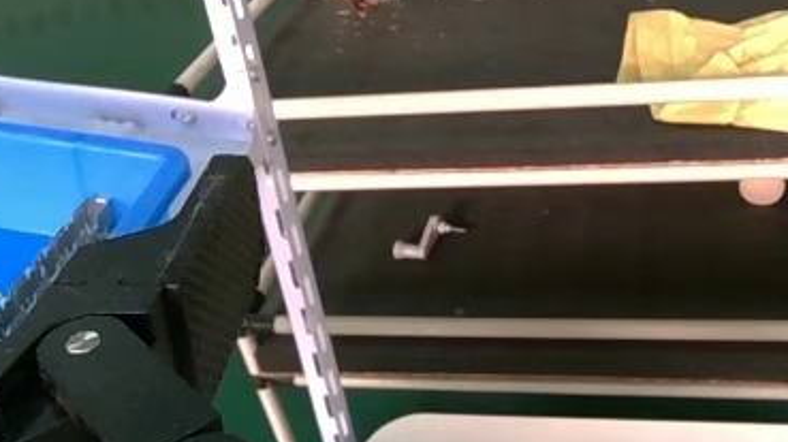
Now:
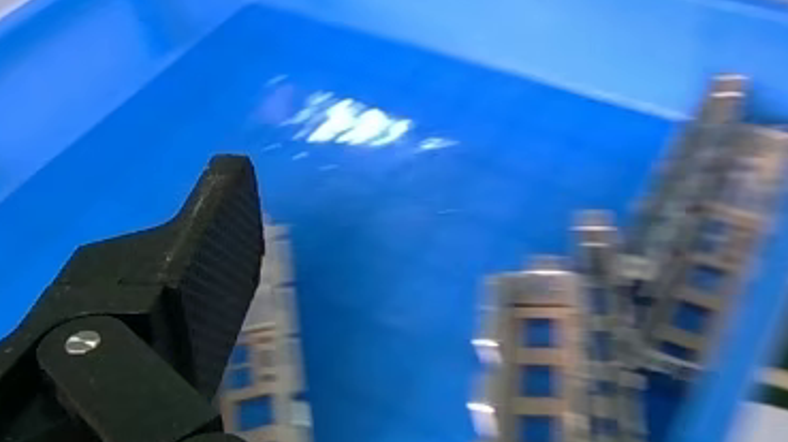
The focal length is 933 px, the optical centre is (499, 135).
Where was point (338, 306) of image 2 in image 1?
out of view
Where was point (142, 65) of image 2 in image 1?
out of view
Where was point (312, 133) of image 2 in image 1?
out of view
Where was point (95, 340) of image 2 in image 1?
on the gripper
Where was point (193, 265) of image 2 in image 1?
on the gripper
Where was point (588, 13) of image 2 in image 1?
out of view
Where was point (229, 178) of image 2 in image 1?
on the gripper
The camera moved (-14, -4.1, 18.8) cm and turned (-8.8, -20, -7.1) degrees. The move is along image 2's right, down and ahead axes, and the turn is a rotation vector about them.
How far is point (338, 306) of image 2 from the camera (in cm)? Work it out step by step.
Same point in image 1: out of view, so can't triangulate
Estimated depth ≈ 37.9 cm
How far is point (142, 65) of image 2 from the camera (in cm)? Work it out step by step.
Same point in image 1: out of view, so can't triangulate
Estimated depth ≈ 50.0 cm
